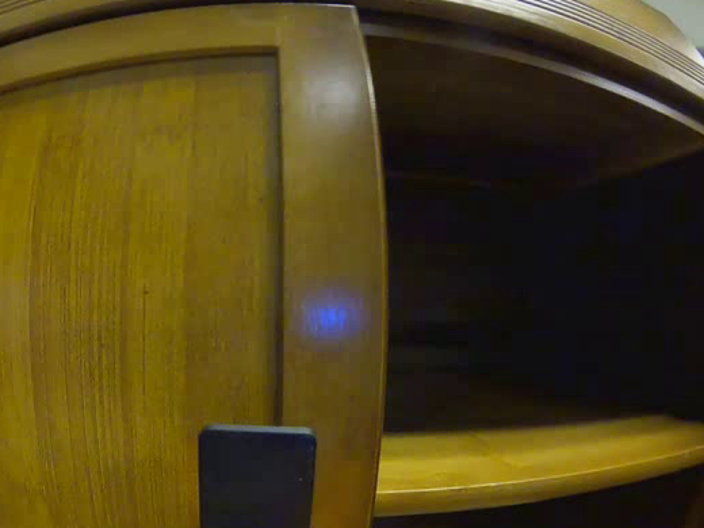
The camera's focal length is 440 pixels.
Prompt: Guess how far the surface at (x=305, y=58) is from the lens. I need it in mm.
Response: 154

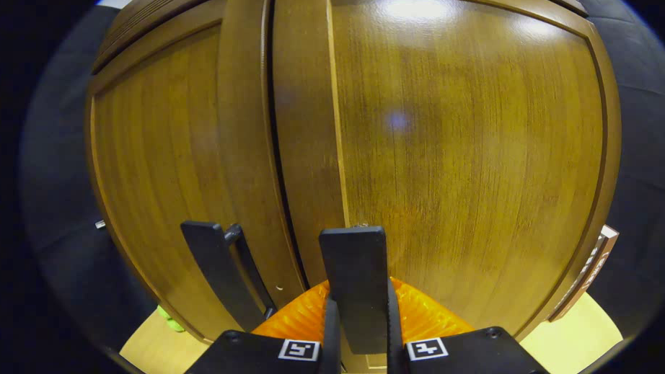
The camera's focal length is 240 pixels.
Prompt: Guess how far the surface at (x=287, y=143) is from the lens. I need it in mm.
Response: 120

